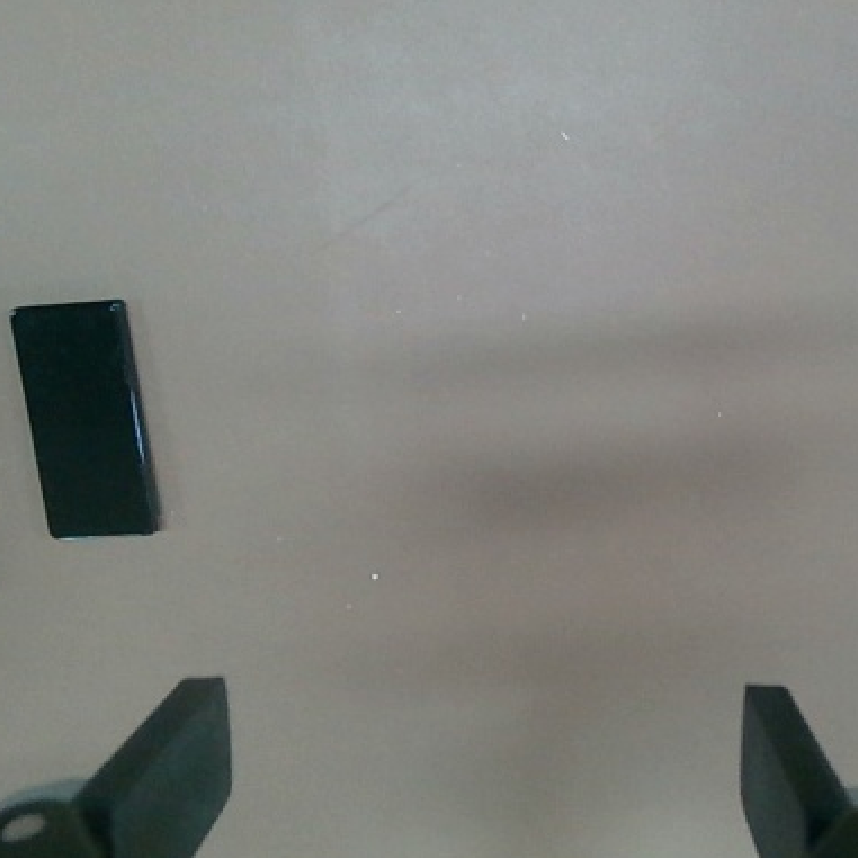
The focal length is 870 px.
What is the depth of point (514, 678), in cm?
60.9
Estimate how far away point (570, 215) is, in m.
0.543
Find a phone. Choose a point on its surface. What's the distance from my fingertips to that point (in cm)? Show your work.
Where the fingertips would meet: pixel (495, 703), depth ≈ 16.4 cm
Phone: pixel (75, 347), depth ≈ 55.5 cm
Forward = object depth - fingertip depth = 55.5 - 16.4 = 39.1 cm
Right of the fingertips ≈ -29.5 cm
Down from the fingertips ≈ -8.4 cm
Straight-line distance = sqrt(forward^2 + right^2 + down^2) = sqrt(39.1^2 + (-29.5)^2 + (-8.4)^2) = 49.7 cm
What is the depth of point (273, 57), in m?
0.524
